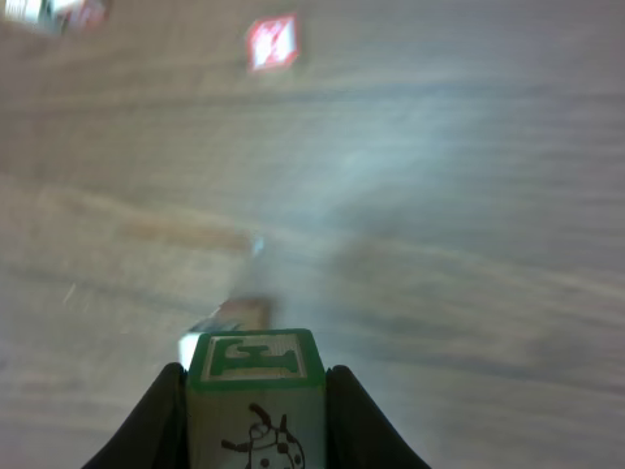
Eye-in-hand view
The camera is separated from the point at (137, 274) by 13.3 inches.
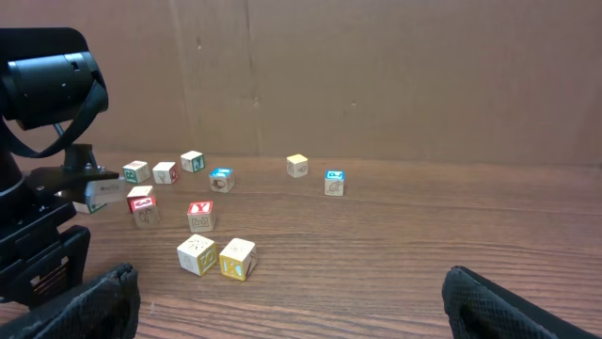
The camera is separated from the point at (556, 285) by 12.5 inches.
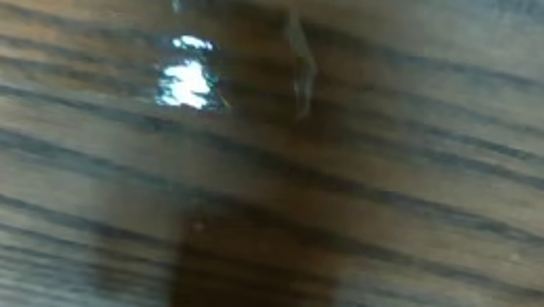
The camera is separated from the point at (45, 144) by 4.5 inches.
